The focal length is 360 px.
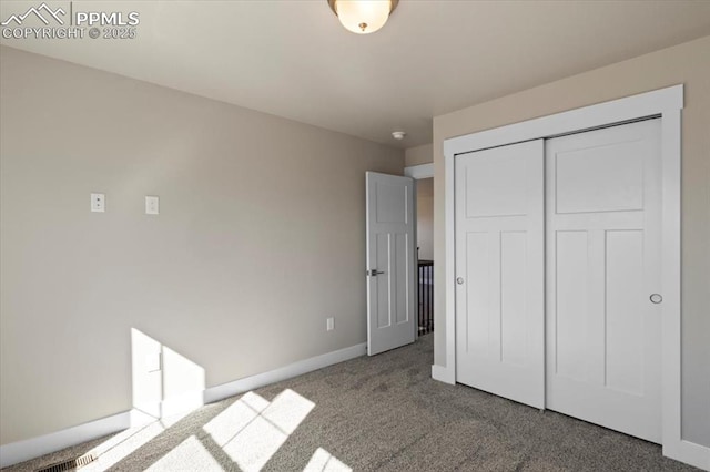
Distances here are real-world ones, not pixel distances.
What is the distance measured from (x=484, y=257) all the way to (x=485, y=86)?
1.35m

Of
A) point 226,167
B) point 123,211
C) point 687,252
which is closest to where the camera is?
point 687,252

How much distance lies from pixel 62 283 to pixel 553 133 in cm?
345

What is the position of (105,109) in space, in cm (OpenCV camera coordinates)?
(-167, -85, 242)

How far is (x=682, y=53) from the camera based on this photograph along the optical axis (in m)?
2.12

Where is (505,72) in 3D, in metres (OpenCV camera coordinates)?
(1.03, -1.12, 2.47)

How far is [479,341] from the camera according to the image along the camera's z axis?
10.1ft

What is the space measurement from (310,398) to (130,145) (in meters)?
2.33

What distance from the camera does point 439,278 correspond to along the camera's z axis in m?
3.33

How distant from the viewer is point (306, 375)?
3.45m

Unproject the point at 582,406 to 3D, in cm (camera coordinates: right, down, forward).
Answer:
(161, 120, 254)

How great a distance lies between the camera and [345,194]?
3.94 meters

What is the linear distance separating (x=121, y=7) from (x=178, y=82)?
87 centimetres

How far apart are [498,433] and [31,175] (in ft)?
11.0

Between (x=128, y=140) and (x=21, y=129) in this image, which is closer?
(x=21, y=129)

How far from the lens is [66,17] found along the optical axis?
1853 millimetres

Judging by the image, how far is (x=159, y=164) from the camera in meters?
2.65

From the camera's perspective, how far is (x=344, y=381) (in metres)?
3.27

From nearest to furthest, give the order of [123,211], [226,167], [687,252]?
[687,252], [123,211], [226,167]

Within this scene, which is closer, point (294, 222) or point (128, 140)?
point (128, 140)

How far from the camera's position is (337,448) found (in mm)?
2223

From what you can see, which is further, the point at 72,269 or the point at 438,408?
the point at 438,408

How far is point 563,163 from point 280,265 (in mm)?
2475
